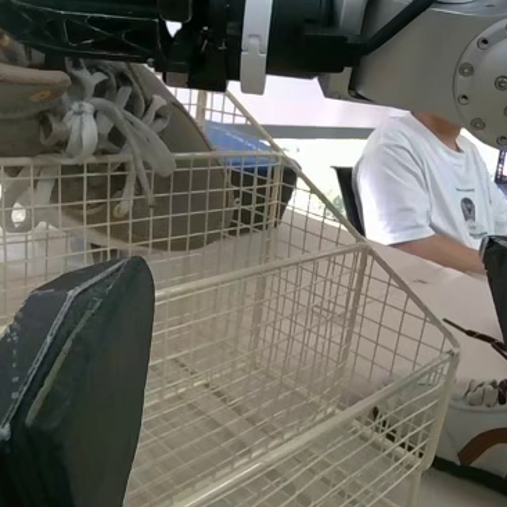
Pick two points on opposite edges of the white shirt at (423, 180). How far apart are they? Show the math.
Actual size ≈ 26.9 cm
Opposite edges: (353, 178), (493, 183)
Size in the image = √((493 − 353)² + (183 − 178)²) = 140 px
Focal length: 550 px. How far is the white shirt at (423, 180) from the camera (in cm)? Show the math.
Depth = focal length × actual size / size in the image = 550 × 26.9 / 140 = 105.7 cm
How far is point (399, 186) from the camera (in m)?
0.98
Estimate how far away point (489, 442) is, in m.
0.34
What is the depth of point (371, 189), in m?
0.99
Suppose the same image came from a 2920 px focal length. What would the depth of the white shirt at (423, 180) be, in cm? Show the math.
Depth = focal length × actual size / size in the image = 2920 × 26.9 / 140 = 561.1 cm
